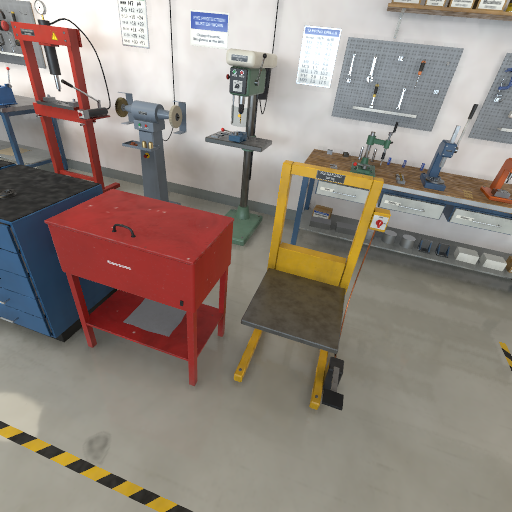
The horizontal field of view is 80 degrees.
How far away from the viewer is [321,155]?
9.556 feet

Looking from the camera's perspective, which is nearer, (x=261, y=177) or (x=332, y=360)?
(x=332, y=360)

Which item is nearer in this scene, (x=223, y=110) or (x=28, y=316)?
(x=28, y=316)

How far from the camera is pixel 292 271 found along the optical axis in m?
1.857

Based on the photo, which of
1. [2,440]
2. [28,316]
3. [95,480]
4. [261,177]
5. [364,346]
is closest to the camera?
[95,480]

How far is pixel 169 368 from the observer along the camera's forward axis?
180.3 cm

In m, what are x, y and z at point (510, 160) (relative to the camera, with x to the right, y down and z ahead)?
(1.873, -0.703, 2.242)

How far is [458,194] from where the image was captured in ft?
7.699

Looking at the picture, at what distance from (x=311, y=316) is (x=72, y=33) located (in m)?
3.326

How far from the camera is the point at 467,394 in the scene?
6.094 feet

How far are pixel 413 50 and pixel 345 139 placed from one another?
842 mm

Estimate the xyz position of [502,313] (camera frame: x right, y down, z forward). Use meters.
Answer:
(2.059, 0.480, 2.544)

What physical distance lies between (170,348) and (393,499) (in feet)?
4.158

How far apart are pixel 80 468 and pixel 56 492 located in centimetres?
10.6

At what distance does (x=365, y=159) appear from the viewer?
2648 mm

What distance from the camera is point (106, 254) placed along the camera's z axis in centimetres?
137.3

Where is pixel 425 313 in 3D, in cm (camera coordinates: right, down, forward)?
(136.1, 46.2, 244.6)

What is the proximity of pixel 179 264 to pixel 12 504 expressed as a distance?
1.167m

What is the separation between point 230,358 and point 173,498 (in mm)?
750

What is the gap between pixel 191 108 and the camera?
3325 mm

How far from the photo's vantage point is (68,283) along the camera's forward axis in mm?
1764

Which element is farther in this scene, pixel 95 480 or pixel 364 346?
pixel 364 346

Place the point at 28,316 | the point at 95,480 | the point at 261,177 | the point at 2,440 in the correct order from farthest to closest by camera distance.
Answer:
1. the point at 261,177
2. the point at 28,316
3. the point at 2,440
4. the point at 95,480
